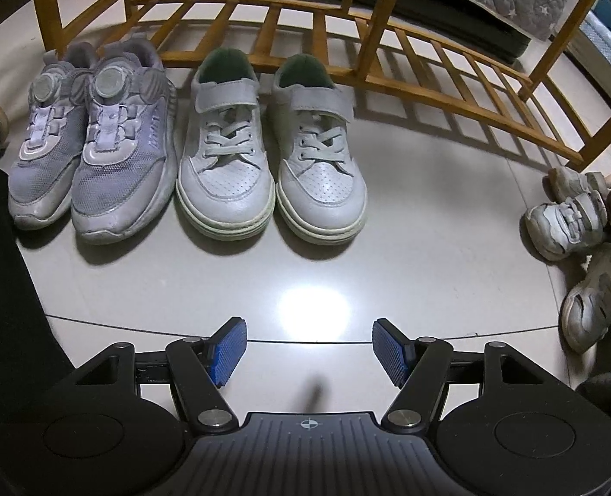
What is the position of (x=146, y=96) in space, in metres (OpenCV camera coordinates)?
(-0.128, -0.122, 0.215)

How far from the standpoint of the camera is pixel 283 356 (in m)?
0.21

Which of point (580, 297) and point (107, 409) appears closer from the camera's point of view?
point (107, 409)

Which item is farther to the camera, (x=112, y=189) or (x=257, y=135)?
(x=257, y=135)

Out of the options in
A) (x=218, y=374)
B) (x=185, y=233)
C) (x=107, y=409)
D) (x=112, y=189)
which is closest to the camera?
(x=107, y=409)

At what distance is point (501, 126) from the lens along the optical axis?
1.107ft

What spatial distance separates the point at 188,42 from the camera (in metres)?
0.38

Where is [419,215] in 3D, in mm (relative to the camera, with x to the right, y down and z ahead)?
(110, -31, 295)

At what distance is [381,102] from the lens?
37.1 cm

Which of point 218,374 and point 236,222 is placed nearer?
point 218,374

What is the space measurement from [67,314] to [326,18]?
0.60 metres

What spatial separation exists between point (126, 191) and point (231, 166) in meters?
0.08

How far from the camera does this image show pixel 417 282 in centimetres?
26.0

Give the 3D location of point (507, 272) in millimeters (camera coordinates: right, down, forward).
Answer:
(208, 25, 285)

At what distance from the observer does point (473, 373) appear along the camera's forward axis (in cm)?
8.7

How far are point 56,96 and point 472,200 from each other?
42.8cm

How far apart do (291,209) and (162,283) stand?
0.11 m

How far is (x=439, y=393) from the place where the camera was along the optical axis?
0.07 meters

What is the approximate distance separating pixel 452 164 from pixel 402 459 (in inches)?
14.16

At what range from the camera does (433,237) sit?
28.5 centimetres

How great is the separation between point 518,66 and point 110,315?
99.3cm

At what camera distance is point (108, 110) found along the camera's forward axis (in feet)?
0.65

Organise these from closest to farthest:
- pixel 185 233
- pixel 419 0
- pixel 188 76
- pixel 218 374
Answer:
pixel 218 374, pixel 185 233, pixel 188 76, pixel 419 0
